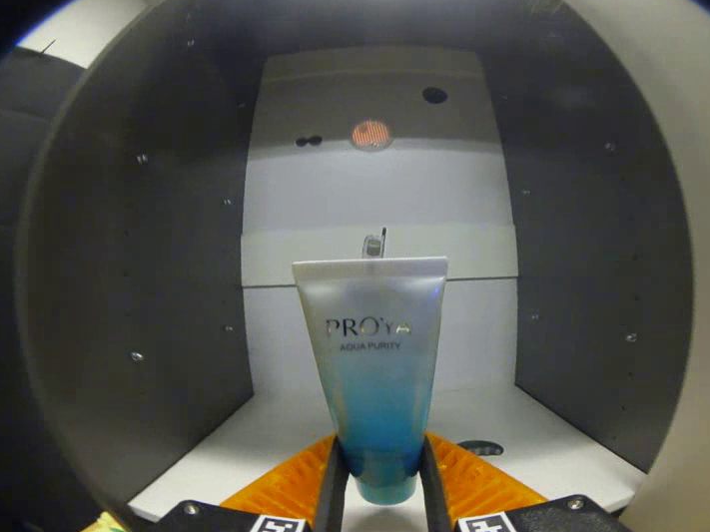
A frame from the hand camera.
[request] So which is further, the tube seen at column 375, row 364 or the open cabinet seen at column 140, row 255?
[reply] the open cabinet
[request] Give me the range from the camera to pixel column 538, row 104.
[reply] 27.2 cm
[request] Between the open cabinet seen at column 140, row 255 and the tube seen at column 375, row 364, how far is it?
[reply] 20.8 cm
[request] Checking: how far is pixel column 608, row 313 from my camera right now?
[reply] 19.7 cm
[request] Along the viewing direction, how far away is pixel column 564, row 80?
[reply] 20.9 cm
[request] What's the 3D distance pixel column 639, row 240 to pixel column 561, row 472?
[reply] 19.9 cm
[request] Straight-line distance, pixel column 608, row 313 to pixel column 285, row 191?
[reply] 39.0 cm
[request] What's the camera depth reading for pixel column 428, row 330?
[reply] 9.3 cm
